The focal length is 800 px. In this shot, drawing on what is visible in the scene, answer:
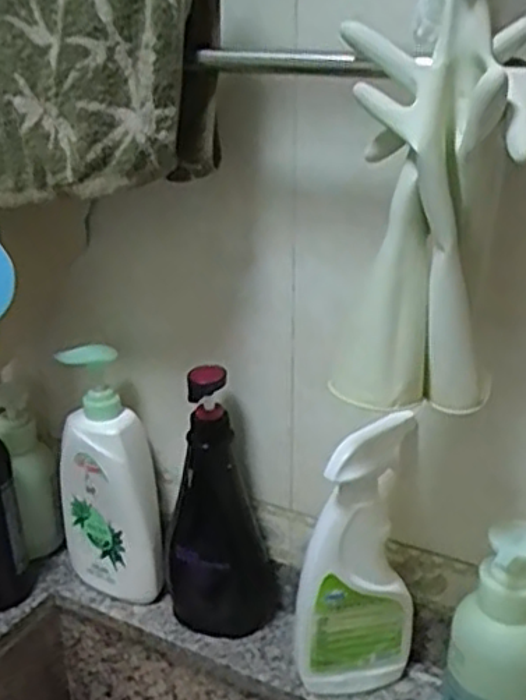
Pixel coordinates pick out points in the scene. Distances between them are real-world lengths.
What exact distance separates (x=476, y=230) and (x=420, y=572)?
13.46 inches

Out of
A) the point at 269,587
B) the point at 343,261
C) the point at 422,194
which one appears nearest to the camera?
the point at 422,194

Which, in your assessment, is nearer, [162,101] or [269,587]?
[162,101]

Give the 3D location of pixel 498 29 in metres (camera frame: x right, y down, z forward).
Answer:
(0.127, -0.173, 0.455)

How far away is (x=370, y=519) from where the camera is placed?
63.3cm

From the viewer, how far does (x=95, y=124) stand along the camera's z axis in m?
0.566

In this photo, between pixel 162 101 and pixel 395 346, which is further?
pixel 162 101

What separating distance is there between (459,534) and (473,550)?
0.018m

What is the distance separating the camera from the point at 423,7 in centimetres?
47.2

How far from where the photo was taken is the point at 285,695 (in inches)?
27.82

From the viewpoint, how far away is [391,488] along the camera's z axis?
26.69 inches

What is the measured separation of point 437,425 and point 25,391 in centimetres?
42.5

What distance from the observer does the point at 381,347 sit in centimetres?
49.5

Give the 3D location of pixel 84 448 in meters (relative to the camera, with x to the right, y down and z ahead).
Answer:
(-0.169, 0.093, 0.745)

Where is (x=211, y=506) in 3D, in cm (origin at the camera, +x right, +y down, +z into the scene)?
(-4.8, 14.5, 73.0)

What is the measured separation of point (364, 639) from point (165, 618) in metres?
0.217

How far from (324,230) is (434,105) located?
17.4 centimetres

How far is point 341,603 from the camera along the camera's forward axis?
2.154 feet

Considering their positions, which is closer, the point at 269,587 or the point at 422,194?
the point at 422,194

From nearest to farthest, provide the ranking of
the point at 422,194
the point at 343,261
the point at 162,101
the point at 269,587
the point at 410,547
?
1. the point at 422,194
2. the point at 162,101
3. the point at 343,261
4. the point at 410,547
5. the point at 269,587

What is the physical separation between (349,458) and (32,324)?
0.355 m

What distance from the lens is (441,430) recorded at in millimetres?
630

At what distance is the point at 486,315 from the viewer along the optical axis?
1.872ft
